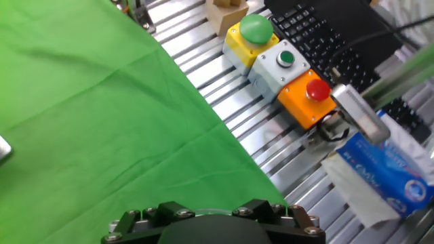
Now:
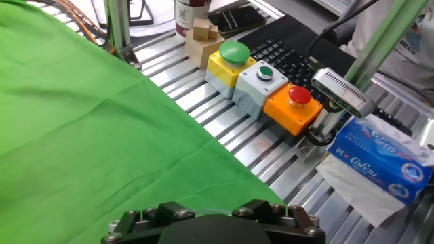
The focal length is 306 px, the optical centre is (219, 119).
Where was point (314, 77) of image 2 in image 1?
[333, 92]
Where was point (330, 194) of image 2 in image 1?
[330, 189]
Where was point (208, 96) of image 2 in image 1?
[224, 70]
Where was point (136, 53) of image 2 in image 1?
[151, 11]
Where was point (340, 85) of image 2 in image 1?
[358, 106]
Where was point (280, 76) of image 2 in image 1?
[301, 63]
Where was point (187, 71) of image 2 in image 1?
[204, 38]
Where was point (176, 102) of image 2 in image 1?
[188, 77]
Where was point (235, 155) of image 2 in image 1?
[242, 142]
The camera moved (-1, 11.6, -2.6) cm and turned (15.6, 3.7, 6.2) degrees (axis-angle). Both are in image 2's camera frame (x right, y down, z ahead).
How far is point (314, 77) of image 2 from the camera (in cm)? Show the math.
In image 1: (333, 92)
Lens distortion: small
Without the rotation = (333, 92) rotated by (-15.6, -3.7, -6.2) degrees = (313, 165)
Shift in y = 165 - 77 = 88 px
Pixels from centre = 165 - 119 = 46 px
Depth = (focal length × move down - pixels from centre × move ahead) / shift = (306 × 11.6 - 46 × (-2.6)) / 88 = (3549.6 - (-119.6)) / 88 = 3669.2 / 88 = 41.7 cm
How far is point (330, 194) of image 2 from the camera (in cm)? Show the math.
In image 1: (330, 189)
Lens distortion: small
Without the rotation = (330, 189) rotated by (-15.6, -3.7, -6.2) degrees = (330, 269)
Shift in y = 269 - 194 = 75 px
Pixels from centre = 269 - 119 = 150 px
Depth = (focal length × move down - pixels from centre × move ahead) / shift = (306 × 11.6 - 150 × (-2.6)) / 75 = (3549.6 - (-390)) / 75 = 3939.6 / 75 = 52.5 cm
